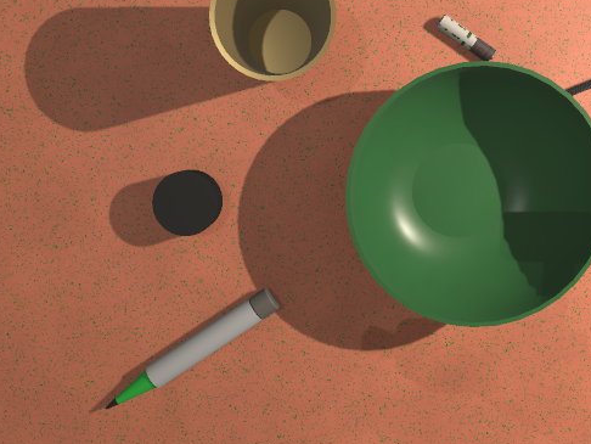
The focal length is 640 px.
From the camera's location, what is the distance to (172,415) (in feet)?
1.593

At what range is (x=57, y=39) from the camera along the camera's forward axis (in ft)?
1.490

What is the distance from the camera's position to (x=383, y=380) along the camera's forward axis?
479mm

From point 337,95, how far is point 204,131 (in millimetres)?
98

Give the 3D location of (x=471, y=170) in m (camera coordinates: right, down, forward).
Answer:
(0.125, -0.037, 0.455)

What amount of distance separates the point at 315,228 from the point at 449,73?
0.471ft

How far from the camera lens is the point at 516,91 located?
41.9 centimetres

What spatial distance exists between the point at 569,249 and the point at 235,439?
0.908 ft

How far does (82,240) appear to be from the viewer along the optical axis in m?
0.471

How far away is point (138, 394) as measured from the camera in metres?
0.471

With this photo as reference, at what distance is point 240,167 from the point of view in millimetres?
462

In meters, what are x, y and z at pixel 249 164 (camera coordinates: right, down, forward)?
(-0.033, -0.041, 0.462)

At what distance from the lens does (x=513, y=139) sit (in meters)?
0.446

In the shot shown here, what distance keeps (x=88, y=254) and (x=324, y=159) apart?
18.6cm
